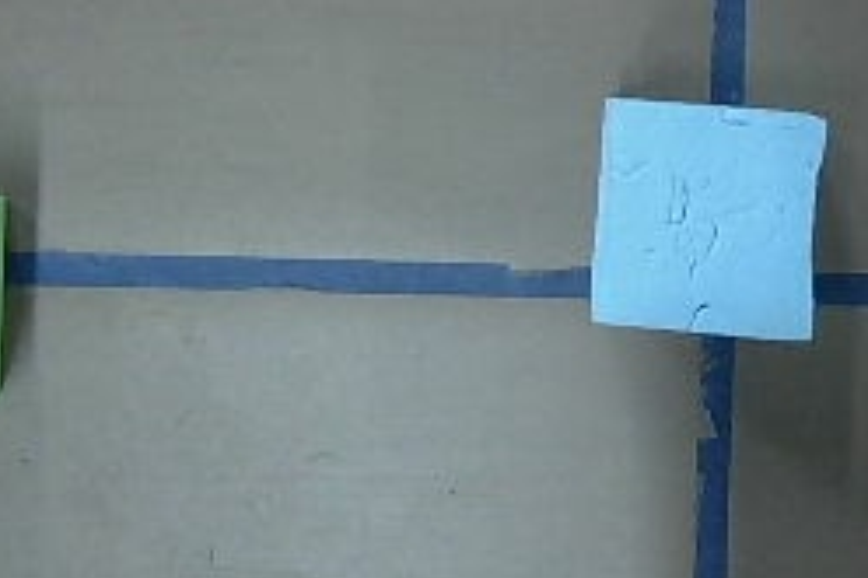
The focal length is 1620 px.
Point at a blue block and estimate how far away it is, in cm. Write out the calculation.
Position in the image: (708, 187)
Edges: (699, 330), (716, 106)
Apparent size = √((716 - 699)² + (330 - 106)²) = 225 px
Physical size ≈ 5.9 cm
Distance from the camera = focal length · physical size / apparent size = 1620 · 5.9 / 225 = 42.5 cm
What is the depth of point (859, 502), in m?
0.49
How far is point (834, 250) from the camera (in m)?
0.49
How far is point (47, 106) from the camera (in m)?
0.48
